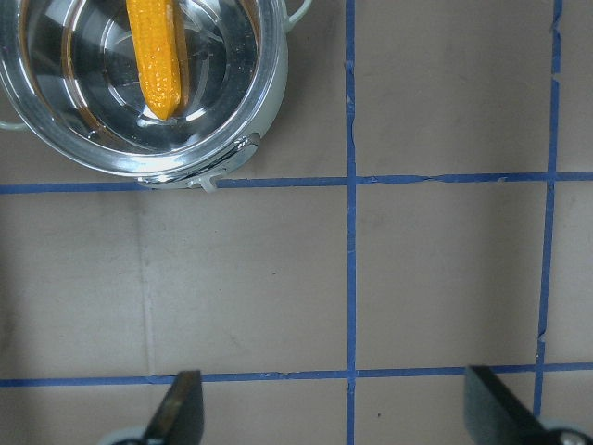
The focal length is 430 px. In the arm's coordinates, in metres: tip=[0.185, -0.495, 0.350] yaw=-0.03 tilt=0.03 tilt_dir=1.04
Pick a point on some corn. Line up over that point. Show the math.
Corn: pixel (151, 16)
Going straight down, the gripper lands at: (306, 251)
Error right in the image ≈ -0.141 m
Error up in the image ≈ 0.233 m
Image right, in the arm's axes = (cos(yaw), sin(yaw)) = (cos(-0.03), sin(-0.03)) = (1.000, -0.030)
Image up, in the arm's axes = (-sin(yaw), cos(yaw)) = (0.030, 1.000)
Move = error right × image right + error up × image up = -0.141 × (1.000, -0.030) + 0.233 × (0.030, 1.000) = (-0.134, 0.237) m
New position = tip + move = (0.185, -0.495) + (-0.134, 0.237) = (0.051, -0.258) m
Length of the move = √((-0.134)² + 0.237²) = 0.272 m
Lined up already (within 0.02 m)? 0.272 ≥ 0.02, so no
